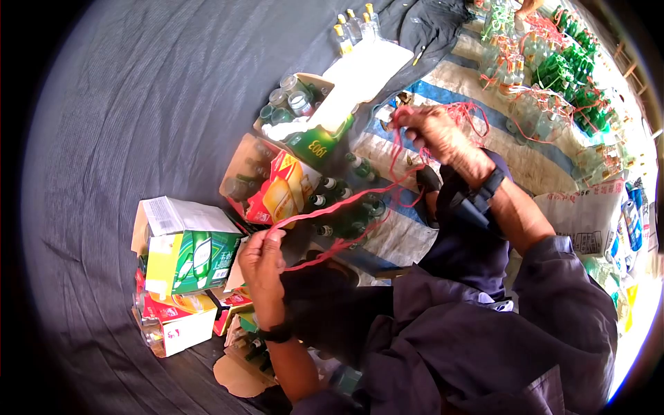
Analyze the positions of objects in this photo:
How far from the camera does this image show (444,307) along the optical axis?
1.116 ft

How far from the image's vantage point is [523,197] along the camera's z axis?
0.804ft

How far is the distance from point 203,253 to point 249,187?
319 millimetres

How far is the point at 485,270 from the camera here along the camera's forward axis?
350mm

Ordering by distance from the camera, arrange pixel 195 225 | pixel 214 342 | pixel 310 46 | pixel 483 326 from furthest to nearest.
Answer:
pixel 310 46, pixel 214 342, pixel 195 225, pixel 483 326

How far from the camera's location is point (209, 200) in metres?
0.795

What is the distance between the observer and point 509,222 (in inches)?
10.58

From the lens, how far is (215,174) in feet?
2.499

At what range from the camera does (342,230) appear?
2.350ft

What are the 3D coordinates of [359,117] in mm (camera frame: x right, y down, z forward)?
(61, -416, 925)

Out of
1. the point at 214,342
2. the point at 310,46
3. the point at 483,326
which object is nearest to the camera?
the point at 483,326

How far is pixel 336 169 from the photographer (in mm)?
949

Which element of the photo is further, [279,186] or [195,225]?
[279,186]

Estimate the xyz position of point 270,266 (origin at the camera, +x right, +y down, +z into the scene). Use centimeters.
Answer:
(-11.1, 8.5, 28.9)

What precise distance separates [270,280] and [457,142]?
34.0 centimetres

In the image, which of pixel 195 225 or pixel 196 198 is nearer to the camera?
pixel 195 225

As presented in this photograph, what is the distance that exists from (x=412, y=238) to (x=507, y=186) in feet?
1.856

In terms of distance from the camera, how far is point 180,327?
484mm

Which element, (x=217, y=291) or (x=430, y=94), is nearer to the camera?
(x=217, y=291)

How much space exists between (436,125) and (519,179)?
74.7 centimetres

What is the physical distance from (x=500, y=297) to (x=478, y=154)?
32.1cm

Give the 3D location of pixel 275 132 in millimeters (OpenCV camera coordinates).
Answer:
(-246, -261, 682)

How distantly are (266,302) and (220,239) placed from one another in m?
0.478
